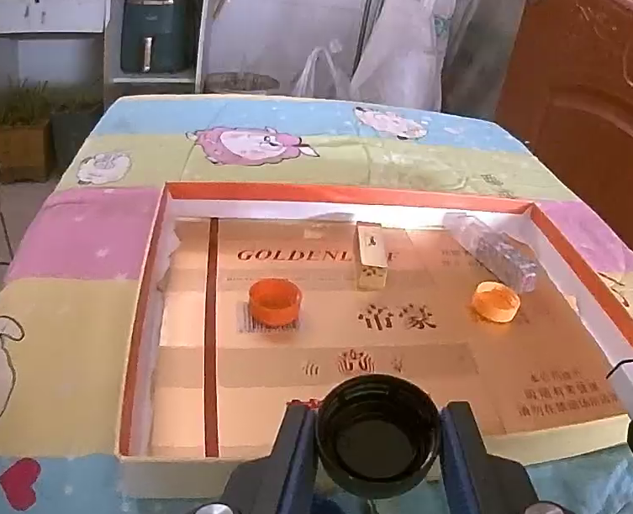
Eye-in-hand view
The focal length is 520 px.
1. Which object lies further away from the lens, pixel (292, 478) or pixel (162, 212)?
Pixel (162, 212).
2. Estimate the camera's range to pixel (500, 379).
27.5 cm.
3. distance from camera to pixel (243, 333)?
28.3 cm.
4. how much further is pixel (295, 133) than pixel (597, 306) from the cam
23.5 cm.
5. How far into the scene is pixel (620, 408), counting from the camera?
26.2 cm.
